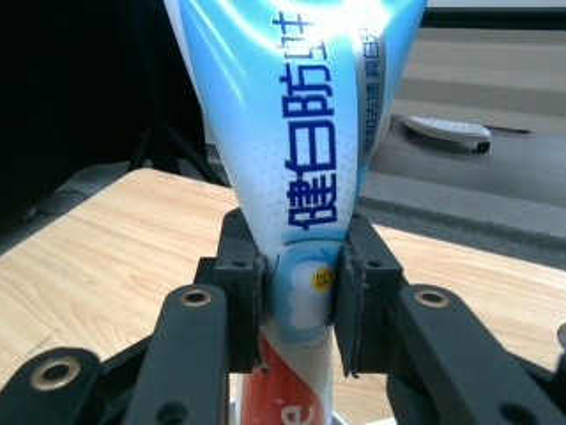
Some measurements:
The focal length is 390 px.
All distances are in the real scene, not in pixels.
distance from the point at (6, 204) to the point at (53, 213)	0.22 m.
pixel of the tube	(301, 133)
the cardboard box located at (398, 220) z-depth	No cardboard box visible.
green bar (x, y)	Not found.
